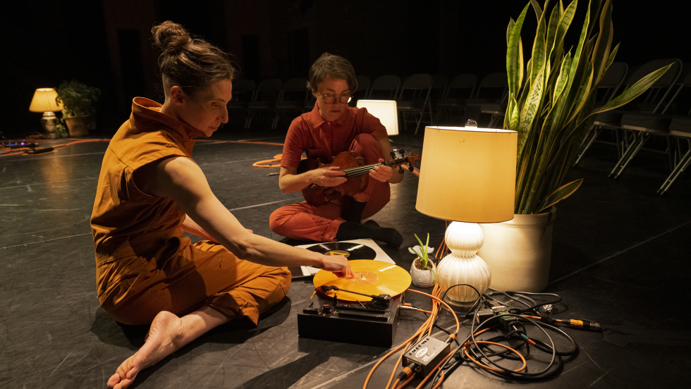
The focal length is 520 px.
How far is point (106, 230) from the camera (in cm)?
141.6
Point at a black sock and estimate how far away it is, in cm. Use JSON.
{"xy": [369, 232], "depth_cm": 210.9}
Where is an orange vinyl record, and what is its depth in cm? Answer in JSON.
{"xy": [366, 280], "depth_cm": 160.7}
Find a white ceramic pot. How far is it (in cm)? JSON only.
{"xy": [519, 251], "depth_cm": 169.0}
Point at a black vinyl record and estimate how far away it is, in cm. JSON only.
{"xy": [345, 250], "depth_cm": 198.3}
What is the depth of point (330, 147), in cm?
222.8
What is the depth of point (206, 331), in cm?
150.1
